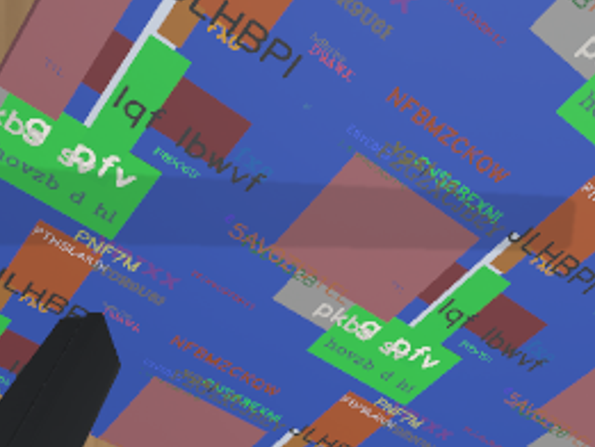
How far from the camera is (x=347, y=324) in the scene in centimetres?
12.8

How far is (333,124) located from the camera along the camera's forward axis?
10.4 cm

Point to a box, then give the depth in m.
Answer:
(475,149), 0.103 m

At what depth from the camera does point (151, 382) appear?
14.4cm

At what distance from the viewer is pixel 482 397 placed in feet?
0.445

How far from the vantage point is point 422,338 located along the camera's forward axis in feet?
0.420

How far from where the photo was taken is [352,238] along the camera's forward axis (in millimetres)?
116
